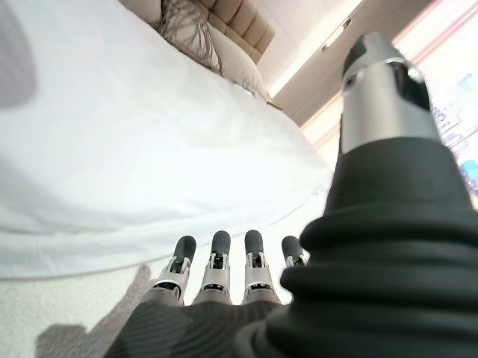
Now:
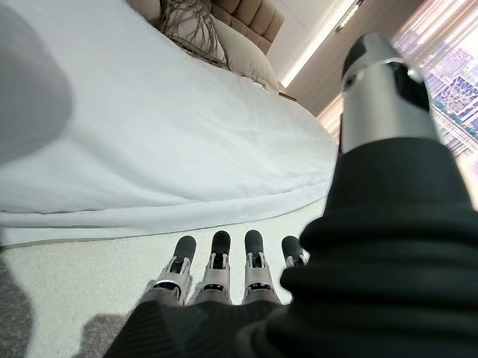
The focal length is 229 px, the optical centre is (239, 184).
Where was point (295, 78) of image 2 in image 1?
[281, 90]
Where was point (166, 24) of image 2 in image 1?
[165, 28]
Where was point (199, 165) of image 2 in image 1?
[200, 161]
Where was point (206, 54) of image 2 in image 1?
[201, 60]
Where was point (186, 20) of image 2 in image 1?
[185, 26]
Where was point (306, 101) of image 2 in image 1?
[291, 111]
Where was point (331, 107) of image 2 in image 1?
[314, 118]
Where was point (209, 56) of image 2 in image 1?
[204, 61]
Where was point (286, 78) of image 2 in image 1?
[273, 89]
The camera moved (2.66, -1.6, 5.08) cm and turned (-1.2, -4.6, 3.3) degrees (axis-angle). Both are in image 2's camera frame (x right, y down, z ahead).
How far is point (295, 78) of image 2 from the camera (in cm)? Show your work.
Match in image 1: (281, 90)
Lens distortion: small
Corrected for the turn = (281, 90) rotated by (1.2, 4.6, -3.3) degrees = (295, 80)
Shift in y = 80 - 78 = 2 px, too small to triangulate
Estimated depth: about 292.3 cm
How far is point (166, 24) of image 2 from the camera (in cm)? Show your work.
Match in image 1: (165, 28)
Lens distortion: small
Corrected for the turn = (165, 28) rotated by (1.2, 4.6, -3.3) degrees = (175, 29)
Shift in x = 175 - 166 = 9 px, too small to triangulate
Estimated depth: about 100.3 cm
